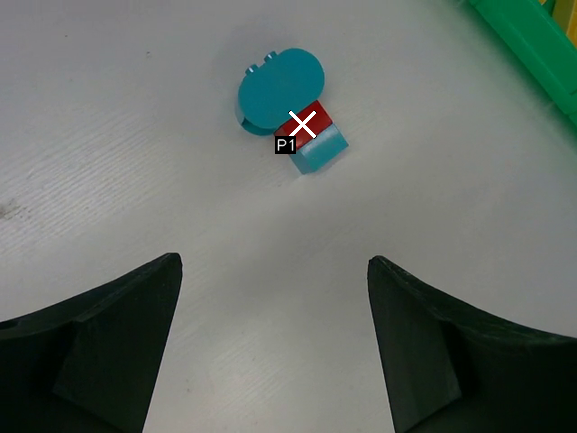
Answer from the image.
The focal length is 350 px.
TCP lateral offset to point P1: Right: 0.016 meters
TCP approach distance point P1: 0.118 meters
